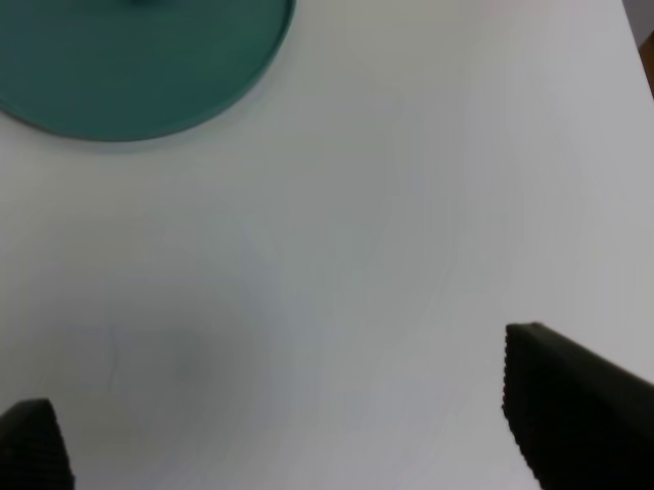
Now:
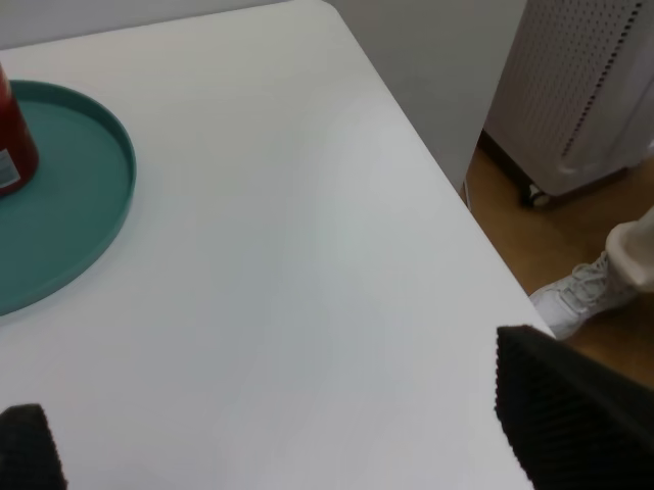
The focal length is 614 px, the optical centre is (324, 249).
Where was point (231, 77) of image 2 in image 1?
out of view
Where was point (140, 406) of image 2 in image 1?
[257, 280]
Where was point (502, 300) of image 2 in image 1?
out of view
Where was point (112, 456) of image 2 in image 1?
[225, 327]
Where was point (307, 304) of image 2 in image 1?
[451, 202]
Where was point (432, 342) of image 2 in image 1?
[591, 278]
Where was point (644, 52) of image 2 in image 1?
out of view
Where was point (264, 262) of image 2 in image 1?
[409, 141]
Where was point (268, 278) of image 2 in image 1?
[411, 161]
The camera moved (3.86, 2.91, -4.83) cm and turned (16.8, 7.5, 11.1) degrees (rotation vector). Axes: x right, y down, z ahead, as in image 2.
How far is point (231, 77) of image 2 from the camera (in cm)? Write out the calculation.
Match in image 1: out of view, so can't triangulate
Depth by eye: about 52.5 cm
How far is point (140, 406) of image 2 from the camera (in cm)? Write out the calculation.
Match in image 1: (257, 280)
Lens distortion: small
Without the rotation = (257, 280) rotated by (-16.8, -7.5, -11.1) degrees = (193, 493)
Parallax in y = 493 - 406 = 87 px
Pixels from centre = 493 - 249 = 244 px
Depth = (focal length * move down - pixels from centre * move ahead) / parallax = (614 * 2.91 - 244 * (-4.83)) / 87 = (1786.74 - (-1178.52)) / 87 = 2965.26 / 87 = 34.1 cm
